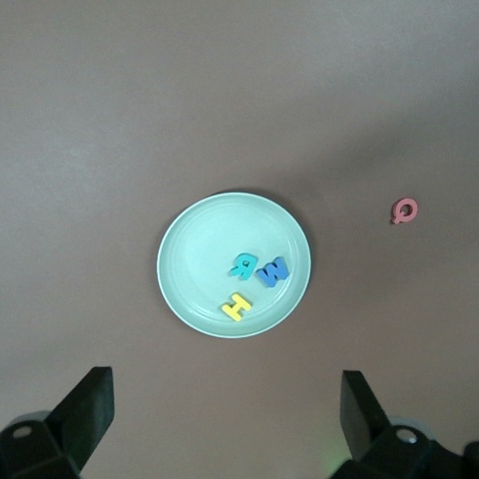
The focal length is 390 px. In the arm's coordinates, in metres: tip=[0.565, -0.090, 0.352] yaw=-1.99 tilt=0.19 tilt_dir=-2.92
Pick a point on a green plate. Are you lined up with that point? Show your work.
Green plate: at (226, 225)
Where the gripper would land: (213, 228)
Gap right in the image ~ 0.016 m
Gap up in the image ~ 0.004 m
Image right, in the arm's axes = (cos(yaw), sin(yaw)) = (cos(-1.99), sin(-1.99)) = (-0.407, -0.913)
Image up, in the arm's axes = (-sin(yaw), cos(yaw)) = (0.913, -0.407)
Move = gap right * image right + gap up * image up = 0.016 * (-0.407, -0.913) + 0.004 * (0.913, -0.407) = (-0.003, -0.016) m
New position = tip + move = (0.565, -0.090) + (-0.003, -0.016) = (0.562, -0.106) m
Length of the move = sqrt((-0.003)**2 + (-0.016)**2) = 0.016 m
Lined up (within 0.02 m)? 0.016 < 0.02, so yes
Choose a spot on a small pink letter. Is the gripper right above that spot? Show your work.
Small pink letter: at (401, 217)
Where the gripper would land: (213, 228)
Gap right in the image ~ 0.258 m
Gap up in the image ~ 0.006 m
Image right, in the arm's axes = (cos(yaw), sin(yaw)) = (cos(-1.99), sin(-1.99)) = (-0.407, -0.913)
Image up, in the arm's axes = (-sin(yaw), cos(yaw)) = (0.913, -0.407)
Move = gap right * image right + gap up * image up = 0.258 * (-0.407, -0.913) + 0.006 * (0.913, -0.407) = (-0.100, -0.238) m
New position = tip + move = (0.565, -0.090) + (-0.100, -0.238) = (0.465, -0.328) m
Length of the move = sqrt((-0.100)**2 + (-0.238)**2) = 0.258 m
Lined up (within 0.02 m)? 0.258 >= 0.02, so no
